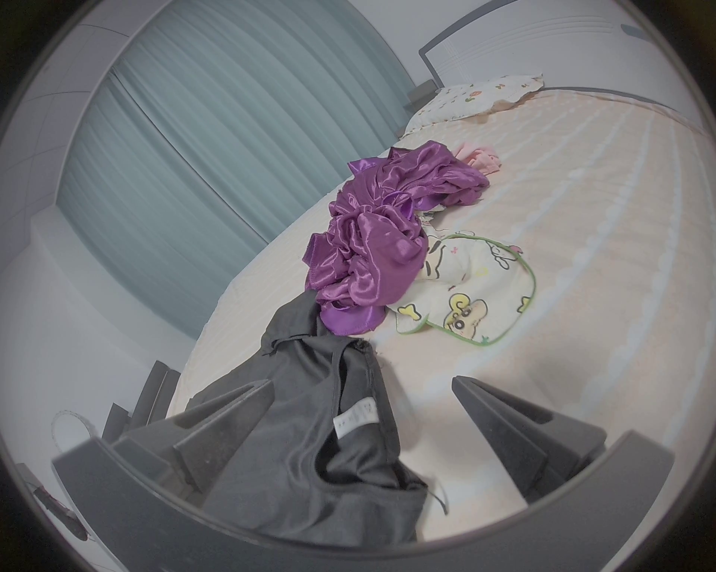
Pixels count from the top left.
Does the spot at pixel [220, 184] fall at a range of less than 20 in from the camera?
No
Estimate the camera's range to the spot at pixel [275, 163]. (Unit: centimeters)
~119.3 cm
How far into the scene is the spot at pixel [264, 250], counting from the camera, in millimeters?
~1144 mm
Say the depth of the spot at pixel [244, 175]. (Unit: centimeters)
~118.1 cm
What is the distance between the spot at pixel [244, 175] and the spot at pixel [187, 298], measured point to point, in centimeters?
~138.8 cm
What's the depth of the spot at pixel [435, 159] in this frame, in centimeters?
~24.7 cm
